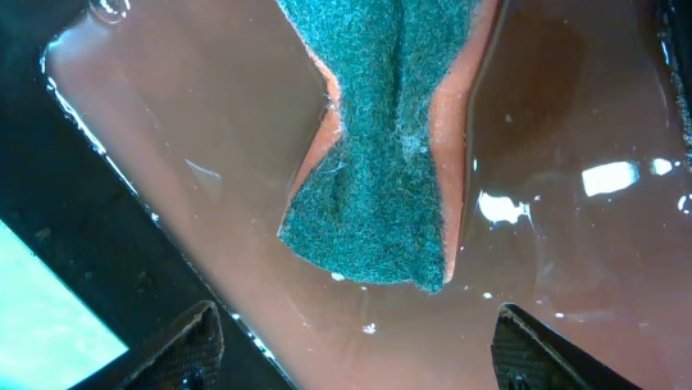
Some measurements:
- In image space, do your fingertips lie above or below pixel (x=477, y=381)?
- Above.
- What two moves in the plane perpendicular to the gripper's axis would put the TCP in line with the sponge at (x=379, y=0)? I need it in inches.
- Right: 0.2 in, up: 2.7 in.
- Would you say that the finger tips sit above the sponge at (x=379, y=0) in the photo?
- No.
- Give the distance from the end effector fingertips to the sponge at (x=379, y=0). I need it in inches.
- 2.7 in.
